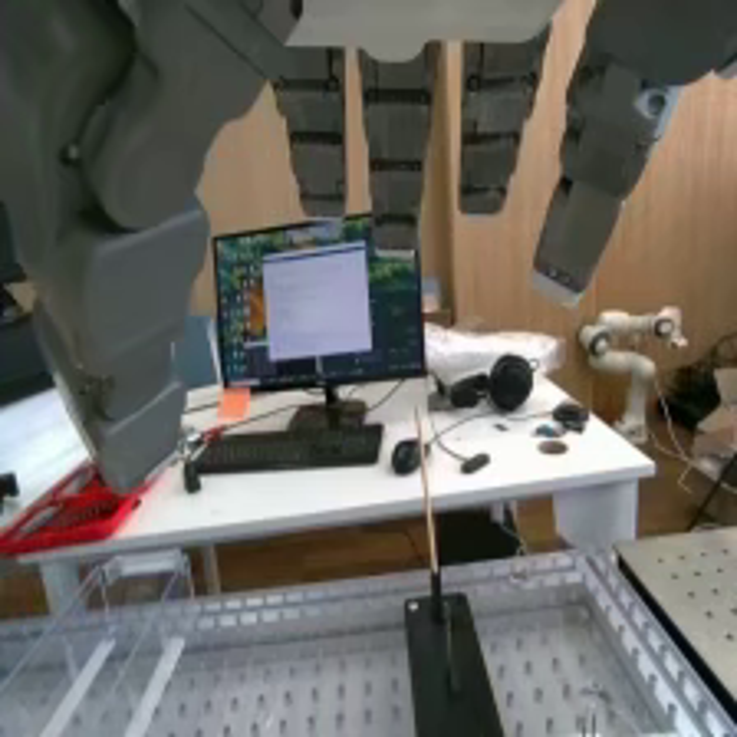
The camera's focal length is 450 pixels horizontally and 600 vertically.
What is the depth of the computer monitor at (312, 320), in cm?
118.6
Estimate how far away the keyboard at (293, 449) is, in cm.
107.2
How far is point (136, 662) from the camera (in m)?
0.465
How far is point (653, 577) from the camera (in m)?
0.489
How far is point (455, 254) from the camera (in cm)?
258.8
